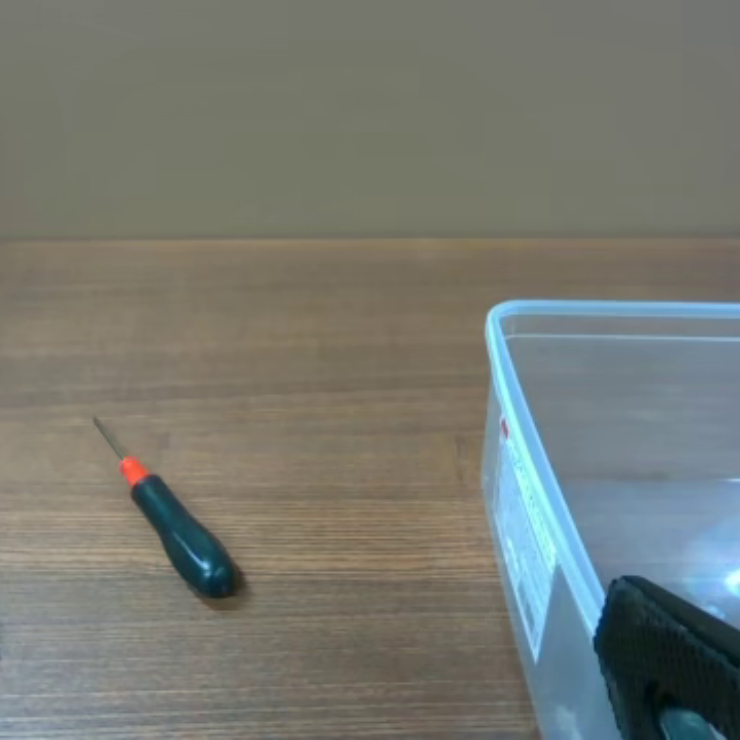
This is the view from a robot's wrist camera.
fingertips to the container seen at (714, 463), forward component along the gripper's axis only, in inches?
8.4 in
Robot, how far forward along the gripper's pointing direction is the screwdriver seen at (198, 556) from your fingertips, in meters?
0.156 m
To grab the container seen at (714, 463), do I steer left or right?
right
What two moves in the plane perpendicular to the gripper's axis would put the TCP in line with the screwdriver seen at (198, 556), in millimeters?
39 mm to the left, 129 mm down
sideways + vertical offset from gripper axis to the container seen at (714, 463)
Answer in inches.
8.6 in to the right, 4.7 in down
